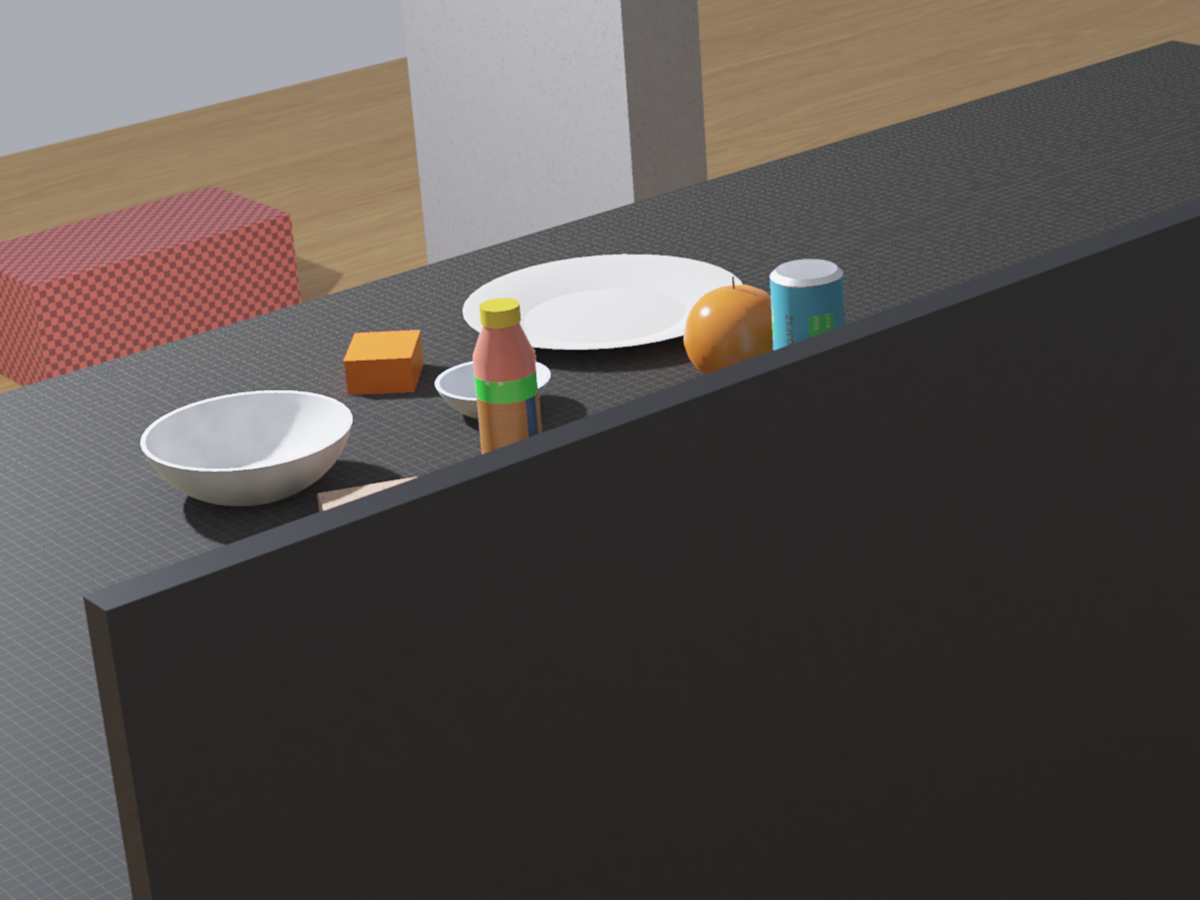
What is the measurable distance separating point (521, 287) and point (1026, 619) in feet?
3.025

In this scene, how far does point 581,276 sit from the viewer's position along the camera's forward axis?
228.0 cm

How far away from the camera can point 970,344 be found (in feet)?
4.373

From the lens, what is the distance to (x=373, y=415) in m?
2.031

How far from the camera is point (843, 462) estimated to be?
1.296 metres

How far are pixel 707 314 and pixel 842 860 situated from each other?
70.8 cm

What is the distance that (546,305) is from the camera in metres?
2.235

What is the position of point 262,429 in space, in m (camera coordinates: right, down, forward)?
(-0.258, -0.016, 1.961)

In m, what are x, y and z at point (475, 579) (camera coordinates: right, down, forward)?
(-0.057, 0.059, 1.166)

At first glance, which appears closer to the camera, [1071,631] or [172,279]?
[1071,631]

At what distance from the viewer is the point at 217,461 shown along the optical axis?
1942 millimetres

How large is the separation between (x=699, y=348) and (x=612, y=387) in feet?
0.280

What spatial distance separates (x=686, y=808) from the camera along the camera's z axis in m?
1.291

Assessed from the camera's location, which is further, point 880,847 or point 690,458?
point 880,847

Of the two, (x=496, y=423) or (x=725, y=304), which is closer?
(x=496, y=423)

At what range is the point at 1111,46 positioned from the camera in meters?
6.679

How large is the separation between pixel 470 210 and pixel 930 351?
8.740 feet
